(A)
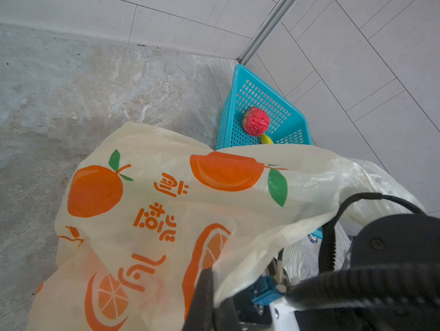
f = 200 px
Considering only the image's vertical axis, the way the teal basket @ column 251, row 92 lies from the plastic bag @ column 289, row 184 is up.
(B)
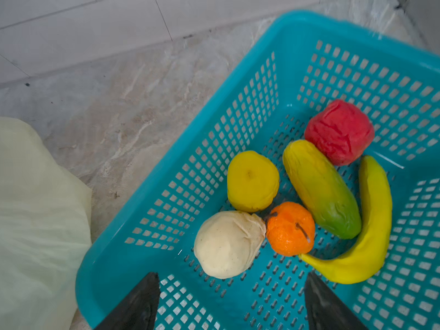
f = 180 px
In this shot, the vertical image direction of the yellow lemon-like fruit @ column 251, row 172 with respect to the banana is up.
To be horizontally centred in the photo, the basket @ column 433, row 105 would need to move left.
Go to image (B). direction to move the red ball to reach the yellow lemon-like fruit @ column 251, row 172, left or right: left
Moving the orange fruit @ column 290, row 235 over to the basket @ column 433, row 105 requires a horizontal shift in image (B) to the right.
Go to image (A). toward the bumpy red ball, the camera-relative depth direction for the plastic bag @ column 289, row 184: farther
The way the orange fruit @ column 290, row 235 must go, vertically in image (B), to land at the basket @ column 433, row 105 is up.
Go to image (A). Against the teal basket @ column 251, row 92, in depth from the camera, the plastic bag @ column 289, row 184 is closer.
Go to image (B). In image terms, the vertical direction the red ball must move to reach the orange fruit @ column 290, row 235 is down.
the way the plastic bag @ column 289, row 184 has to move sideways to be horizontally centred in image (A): left.
